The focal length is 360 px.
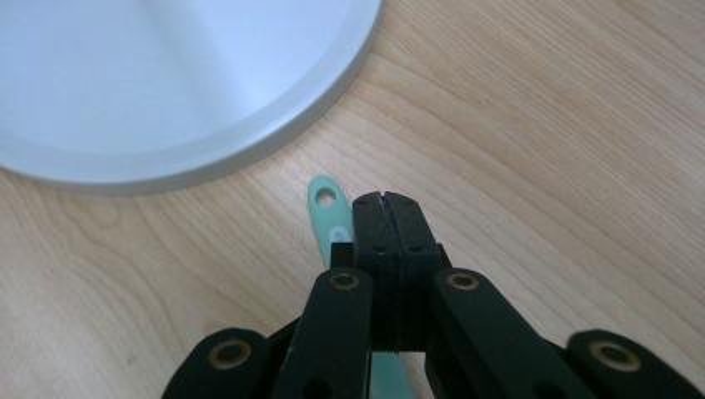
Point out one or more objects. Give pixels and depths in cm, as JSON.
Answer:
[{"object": "thin mint-green handle", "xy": [326, 213], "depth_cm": 13.2}]

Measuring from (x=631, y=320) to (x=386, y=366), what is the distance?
0.301ft

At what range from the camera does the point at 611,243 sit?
131 mm

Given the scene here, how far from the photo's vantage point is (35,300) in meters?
0.127

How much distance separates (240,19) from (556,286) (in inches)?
6.37

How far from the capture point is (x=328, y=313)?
62mm

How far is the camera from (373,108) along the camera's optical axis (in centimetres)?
14.9

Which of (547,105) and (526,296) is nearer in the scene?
(526,296)

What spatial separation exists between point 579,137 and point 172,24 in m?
0.174

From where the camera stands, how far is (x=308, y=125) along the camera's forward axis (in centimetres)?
14.4

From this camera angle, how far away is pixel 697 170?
0.140 metres

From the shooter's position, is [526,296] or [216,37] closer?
[526,296]

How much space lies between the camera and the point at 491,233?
133mm

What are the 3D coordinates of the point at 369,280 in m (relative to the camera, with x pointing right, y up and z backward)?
(0.004, -0.016, -0.072)

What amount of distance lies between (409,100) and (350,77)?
0.087 ft

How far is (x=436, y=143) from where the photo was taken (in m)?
0.144

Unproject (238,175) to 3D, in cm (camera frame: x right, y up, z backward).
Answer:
(-4.4, 0.9, -14.0)
